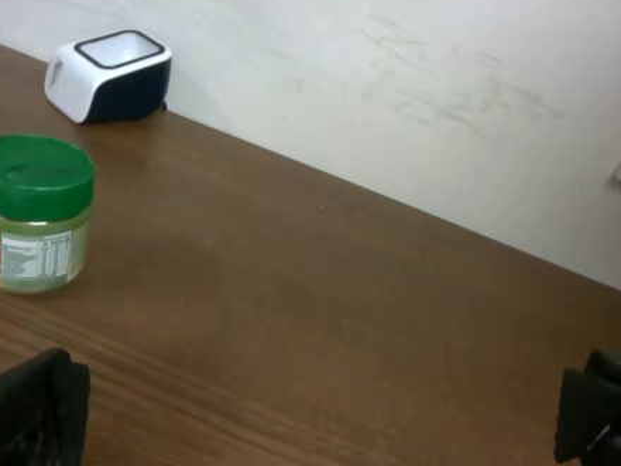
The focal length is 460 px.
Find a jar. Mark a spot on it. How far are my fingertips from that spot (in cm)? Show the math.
Where the fingertips would meet: at (299, 378), depth ≈ 9.5 cm
Jar: at (33, 171), depth ≈ 26.6 cm
Ahead = object depth - fingertip depth = 26.6 - 9.5 = 17.1 cm
Right of the fingertips ≈ -15.6 cm
Down from the fingertips ≈ -5.8 cm
Straight-line distance = sqrt(ahead^2 + right^2 + down^2) = sqrt(17.1^2 + (-15.6)^2 + (-5.8)^2) = 23.9 cm
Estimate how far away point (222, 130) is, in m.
0.633
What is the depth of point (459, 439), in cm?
32.2
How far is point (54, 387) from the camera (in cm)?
8.1
